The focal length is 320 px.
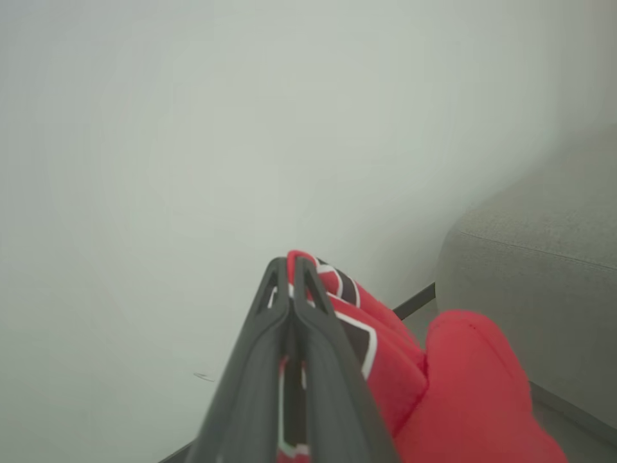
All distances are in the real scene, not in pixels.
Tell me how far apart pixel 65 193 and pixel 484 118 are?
93.1cm

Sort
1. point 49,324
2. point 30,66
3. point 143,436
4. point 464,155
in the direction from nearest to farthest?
1. point 30,66
2. point 49,324
3. point 143,436
4. point 464,155

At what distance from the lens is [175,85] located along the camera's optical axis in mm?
471

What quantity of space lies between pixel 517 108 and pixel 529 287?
0.673m

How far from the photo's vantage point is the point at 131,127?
45.7cm

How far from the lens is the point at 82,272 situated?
467 mm

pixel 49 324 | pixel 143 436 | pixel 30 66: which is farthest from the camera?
pixel 143 436

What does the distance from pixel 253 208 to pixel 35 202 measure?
0.328m

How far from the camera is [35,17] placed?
14.66 inches

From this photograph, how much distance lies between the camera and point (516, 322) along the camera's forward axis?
0.466 m

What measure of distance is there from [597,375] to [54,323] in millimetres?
750

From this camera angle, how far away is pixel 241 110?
0.528 meters

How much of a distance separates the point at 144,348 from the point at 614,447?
0.727 meters

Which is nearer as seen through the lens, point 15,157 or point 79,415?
point 15,157

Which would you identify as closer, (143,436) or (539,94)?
(143,436)

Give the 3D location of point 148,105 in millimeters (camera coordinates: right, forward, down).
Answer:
(-244, 460, -191)

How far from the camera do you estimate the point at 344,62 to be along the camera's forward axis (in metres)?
0.595

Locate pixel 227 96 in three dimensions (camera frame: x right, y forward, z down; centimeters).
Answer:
(-13.4, 51.1, -22.4)

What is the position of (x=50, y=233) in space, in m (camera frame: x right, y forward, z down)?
(-0.377, 0.436, 0.003)

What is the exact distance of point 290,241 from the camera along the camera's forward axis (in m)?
0.631

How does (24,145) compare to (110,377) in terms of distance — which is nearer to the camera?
(24,145)

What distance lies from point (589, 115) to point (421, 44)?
869 millimetres

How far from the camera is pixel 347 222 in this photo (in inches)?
27.17
